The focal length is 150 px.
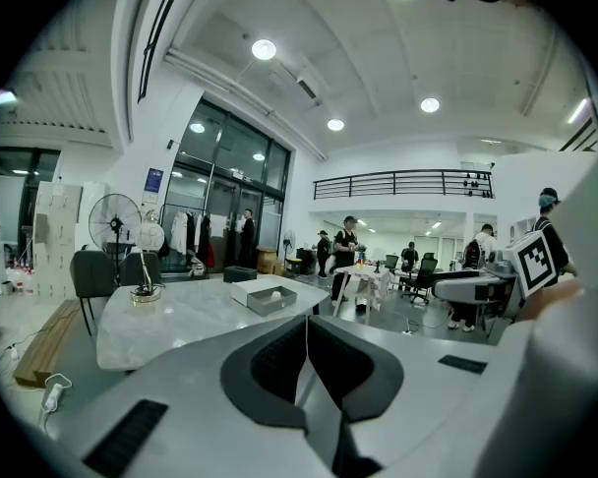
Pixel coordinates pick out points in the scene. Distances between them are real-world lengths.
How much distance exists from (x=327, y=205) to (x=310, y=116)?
10.197 ft

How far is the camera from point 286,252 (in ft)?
15.88

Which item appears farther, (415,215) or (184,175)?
(415,215)

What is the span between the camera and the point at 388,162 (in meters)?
4.22

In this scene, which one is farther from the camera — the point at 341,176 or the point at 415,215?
the point at 341,176

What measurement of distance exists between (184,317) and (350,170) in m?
5.85

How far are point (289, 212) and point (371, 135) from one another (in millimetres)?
3956

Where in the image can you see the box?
[269,300]

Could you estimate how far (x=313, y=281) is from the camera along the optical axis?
4.11 m

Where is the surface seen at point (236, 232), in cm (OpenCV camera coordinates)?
(-170.2, -18.1, 390.9)

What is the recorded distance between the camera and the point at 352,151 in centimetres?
506.5

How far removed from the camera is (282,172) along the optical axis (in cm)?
519.8

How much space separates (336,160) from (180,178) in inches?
205.80

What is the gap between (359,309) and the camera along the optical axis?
2324mm

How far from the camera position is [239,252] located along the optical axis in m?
4.01

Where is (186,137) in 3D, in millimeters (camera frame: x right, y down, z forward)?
(-2585, -2354, 2598)

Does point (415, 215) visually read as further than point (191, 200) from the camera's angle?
Yes

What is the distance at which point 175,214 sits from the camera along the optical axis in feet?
8.56
